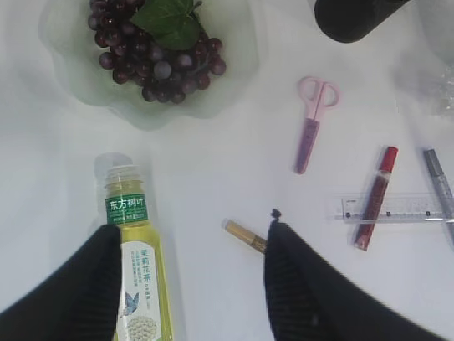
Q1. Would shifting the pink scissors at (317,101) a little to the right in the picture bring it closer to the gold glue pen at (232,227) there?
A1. No.

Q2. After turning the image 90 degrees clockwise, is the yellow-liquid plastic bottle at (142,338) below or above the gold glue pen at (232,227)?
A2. Above.

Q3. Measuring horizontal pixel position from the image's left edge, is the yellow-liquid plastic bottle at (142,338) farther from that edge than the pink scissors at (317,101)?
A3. No.

